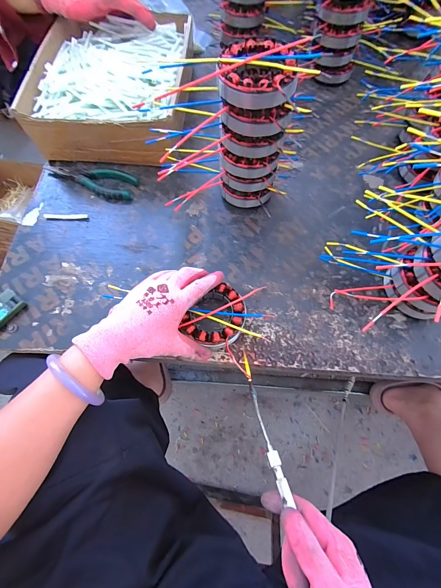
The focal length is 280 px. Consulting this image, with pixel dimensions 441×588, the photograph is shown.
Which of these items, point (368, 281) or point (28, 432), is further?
point (368, 281)

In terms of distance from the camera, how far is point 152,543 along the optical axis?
323 mm

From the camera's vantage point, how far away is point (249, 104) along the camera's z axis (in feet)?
1.00

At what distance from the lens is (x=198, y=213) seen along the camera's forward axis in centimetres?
45.4

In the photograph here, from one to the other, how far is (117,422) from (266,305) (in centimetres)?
23.4

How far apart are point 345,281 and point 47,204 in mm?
481

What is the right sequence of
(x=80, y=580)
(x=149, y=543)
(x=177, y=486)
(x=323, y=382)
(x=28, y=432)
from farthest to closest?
(x=323, y=382) > (x=177, y=486) > (x=149, y=543) > (x=80, y=580) > (x=28, y=432)

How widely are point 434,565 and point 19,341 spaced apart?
617 millimetres

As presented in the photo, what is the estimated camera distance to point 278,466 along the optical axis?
304mm

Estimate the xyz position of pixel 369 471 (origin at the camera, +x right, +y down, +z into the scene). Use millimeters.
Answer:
(412, 490, 784)

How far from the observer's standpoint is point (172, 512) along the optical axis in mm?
368

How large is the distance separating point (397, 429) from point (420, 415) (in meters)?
0.28

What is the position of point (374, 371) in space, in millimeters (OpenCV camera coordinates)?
(195, 98, 357)

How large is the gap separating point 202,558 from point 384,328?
36.4 centimetres

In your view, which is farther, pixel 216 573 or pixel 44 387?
pixel 216 573

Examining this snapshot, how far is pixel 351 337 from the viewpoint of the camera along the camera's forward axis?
0.37 metres

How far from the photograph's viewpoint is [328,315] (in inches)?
15.31

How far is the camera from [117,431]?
12.36 inches

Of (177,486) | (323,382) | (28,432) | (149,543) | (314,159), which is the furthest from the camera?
(323,382)

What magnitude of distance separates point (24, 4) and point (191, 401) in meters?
0.96

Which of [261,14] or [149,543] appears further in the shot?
[261,14]

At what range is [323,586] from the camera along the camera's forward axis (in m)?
0.23

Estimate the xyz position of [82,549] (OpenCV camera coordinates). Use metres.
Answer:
(-0.137, 0.253, 0.282)
